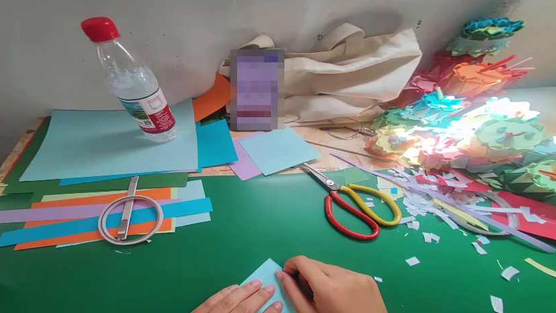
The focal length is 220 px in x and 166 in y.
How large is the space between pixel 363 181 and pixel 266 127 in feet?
0.669

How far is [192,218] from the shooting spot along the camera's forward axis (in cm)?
27.9

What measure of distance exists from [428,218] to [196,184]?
33.1cm

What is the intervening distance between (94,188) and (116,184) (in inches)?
1.34

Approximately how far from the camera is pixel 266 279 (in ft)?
0.805

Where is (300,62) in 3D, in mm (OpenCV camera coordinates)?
(30, -195, 368)

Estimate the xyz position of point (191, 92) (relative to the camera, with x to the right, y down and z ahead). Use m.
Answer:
(-0.175, -0.171, 0.413)

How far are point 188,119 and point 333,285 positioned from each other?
39.0 centimetres

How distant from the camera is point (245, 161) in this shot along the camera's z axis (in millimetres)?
364

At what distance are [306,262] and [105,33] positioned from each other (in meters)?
0.384

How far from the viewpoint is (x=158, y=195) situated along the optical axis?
0.961 ft

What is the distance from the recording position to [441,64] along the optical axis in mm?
441

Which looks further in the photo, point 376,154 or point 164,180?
point 376,154

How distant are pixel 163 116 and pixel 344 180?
1.025 ft

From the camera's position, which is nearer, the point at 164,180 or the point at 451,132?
the point at 164,180

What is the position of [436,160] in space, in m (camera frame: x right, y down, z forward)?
(0.223, 0.010, 0.382)

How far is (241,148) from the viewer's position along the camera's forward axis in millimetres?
384

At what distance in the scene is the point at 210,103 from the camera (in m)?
0.396

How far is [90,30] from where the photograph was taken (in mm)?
190

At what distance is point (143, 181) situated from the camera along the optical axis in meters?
0.305

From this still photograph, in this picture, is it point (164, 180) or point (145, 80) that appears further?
point (164, 180)
